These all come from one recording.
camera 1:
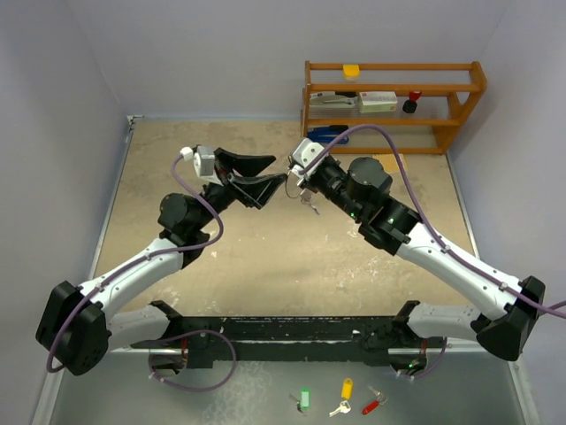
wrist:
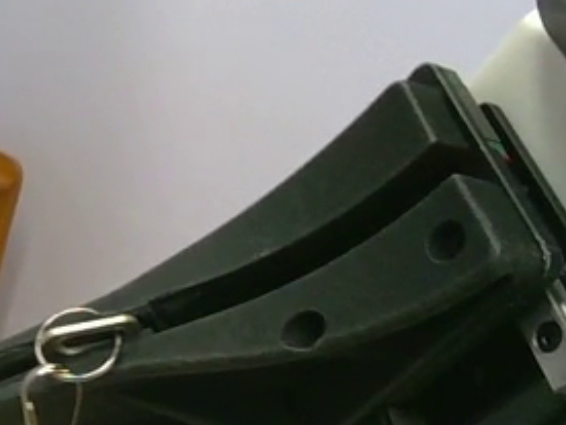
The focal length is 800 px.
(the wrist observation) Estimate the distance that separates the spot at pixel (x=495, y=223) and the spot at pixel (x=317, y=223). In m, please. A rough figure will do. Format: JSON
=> {"value_m": 0.04}
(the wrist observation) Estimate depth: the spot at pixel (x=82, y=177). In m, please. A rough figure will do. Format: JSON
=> {"value_m": 0.79}
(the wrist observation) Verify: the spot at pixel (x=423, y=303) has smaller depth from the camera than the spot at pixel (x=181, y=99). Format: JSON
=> {"value": true}
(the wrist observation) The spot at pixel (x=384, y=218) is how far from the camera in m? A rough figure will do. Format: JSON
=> {"value_m": 0.18}
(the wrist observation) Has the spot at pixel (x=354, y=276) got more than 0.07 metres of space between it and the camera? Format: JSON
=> {"value": true}
